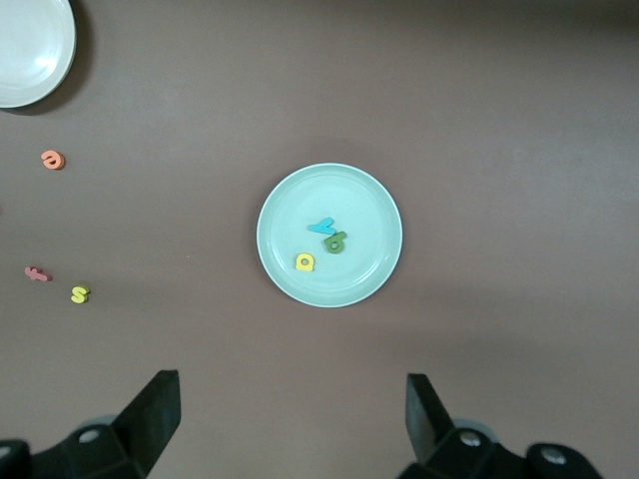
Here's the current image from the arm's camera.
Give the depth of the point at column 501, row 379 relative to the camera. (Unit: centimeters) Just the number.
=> 57.8
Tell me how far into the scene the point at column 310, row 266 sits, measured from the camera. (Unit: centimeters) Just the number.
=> 54.8
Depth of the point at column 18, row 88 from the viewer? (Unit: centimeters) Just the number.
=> 51.6
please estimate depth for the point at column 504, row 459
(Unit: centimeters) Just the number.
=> 10.2
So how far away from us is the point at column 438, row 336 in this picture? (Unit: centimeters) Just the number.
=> 57.0
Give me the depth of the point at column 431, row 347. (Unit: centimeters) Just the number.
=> 57.2
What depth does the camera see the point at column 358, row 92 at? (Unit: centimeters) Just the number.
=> 52.2
